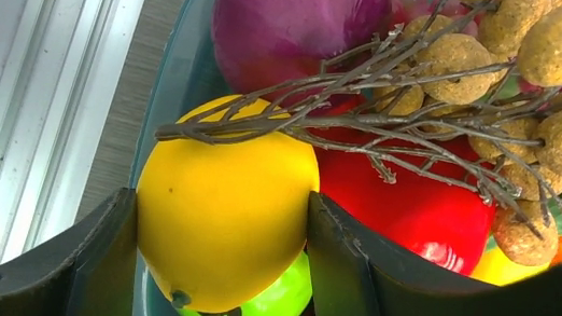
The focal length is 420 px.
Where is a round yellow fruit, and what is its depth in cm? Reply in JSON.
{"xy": [222, 209], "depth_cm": 12.4}
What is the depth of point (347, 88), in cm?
13.0
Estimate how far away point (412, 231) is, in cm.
15.1
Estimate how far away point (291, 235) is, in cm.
13.3
